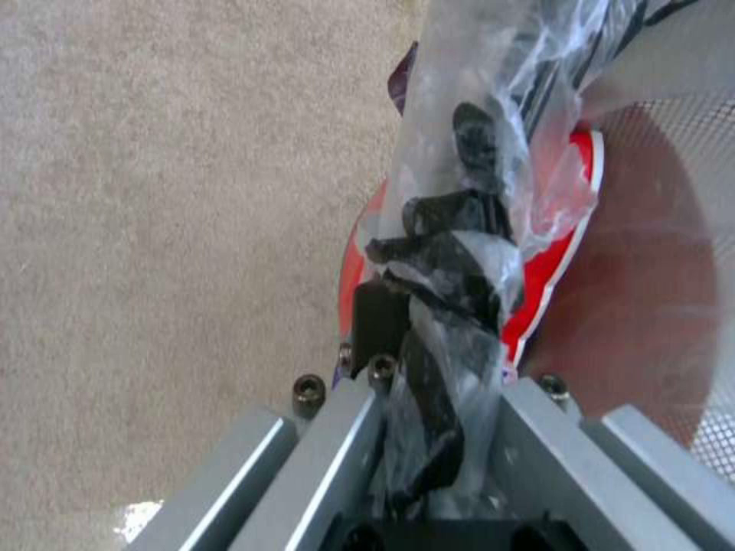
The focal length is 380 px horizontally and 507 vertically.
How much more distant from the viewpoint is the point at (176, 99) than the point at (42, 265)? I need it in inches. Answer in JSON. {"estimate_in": 2.9}
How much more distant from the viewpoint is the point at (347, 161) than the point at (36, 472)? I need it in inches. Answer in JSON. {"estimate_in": 6.1}
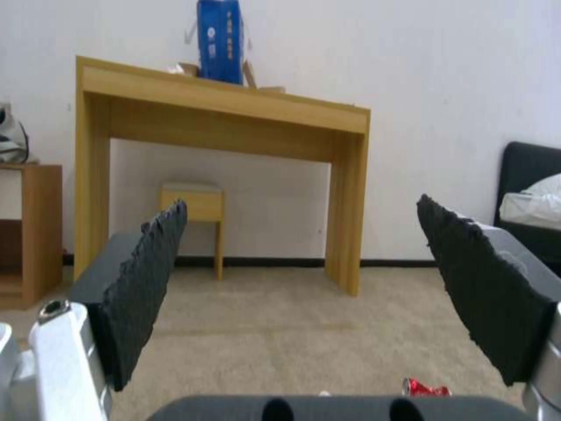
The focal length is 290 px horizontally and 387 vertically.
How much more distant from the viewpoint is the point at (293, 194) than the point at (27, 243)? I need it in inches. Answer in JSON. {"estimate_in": 31.1}
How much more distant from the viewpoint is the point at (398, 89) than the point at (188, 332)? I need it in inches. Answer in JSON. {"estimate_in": 37.0}
